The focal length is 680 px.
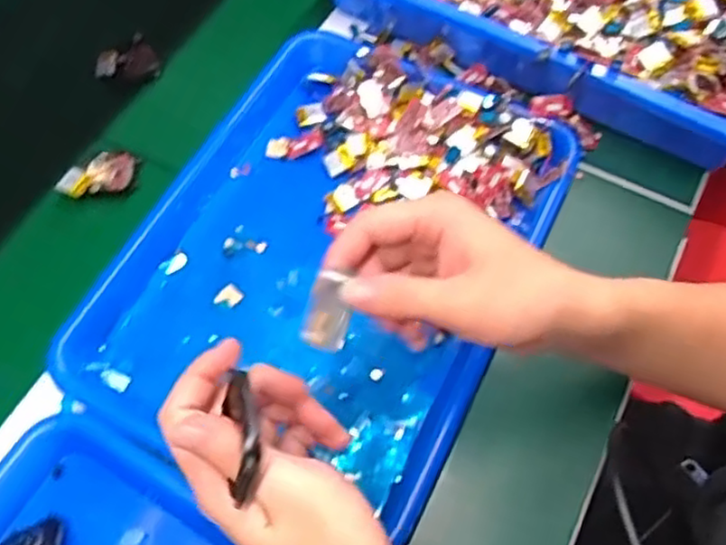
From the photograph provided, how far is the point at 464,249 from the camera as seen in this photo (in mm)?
327

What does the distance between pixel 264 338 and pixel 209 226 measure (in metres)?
0.095

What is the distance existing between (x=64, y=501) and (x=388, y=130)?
321mm

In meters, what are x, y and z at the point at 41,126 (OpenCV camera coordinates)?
(-0.574, -0.264, 1.207)

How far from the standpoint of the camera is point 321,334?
0.329m

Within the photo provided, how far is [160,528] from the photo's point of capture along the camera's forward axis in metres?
0.411

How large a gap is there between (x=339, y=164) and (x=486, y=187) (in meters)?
0.111

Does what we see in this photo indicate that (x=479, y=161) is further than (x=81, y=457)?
Yes

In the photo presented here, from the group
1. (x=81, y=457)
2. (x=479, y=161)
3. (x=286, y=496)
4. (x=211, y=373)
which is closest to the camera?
(x=286, y=496)

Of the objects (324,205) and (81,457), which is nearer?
(81,457)

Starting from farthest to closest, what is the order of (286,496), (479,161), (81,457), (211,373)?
1. (479,161)
2. (81,457)
3. (211,373)
4. (286,496)

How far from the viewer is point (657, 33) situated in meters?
0.494

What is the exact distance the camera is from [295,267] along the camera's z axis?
47.6 cm

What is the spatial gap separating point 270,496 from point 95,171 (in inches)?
13.21

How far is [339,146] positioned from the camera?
50.5 centimetres

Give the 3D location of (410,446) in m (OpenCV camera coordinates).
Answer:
(0.029, 0.105, 0.422)

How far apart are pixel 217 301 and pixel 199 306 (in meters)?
0.013

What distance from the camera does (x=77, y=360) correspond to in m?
0.442

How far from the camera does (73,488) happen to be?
1.392 ft

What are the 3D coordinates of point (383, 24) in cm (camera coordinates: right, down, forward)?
(1.7, -21.1, 55.8)

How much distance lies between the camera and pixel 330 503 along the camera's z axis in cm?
28.4

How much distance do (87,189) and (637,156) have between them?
0.416m
